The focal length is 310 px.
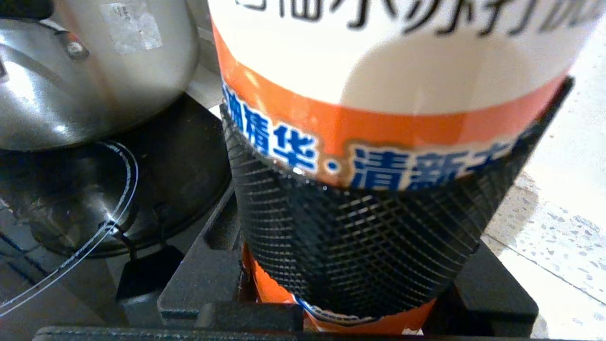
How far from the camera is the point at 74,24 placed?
8.40 inches

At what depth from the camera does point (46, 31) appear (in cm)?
20.7

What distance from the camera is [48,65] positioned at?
218mm

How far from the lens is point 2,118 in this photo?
8.98 inches

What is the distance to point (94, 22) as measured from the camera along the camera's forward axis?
0.726 ft

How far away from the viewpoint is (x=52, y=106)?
0.234 metres

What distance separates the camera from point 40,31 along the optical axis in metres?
0.206

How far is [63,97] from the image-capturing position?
0.767 ft

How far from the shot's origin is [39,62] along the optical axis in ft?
0.704
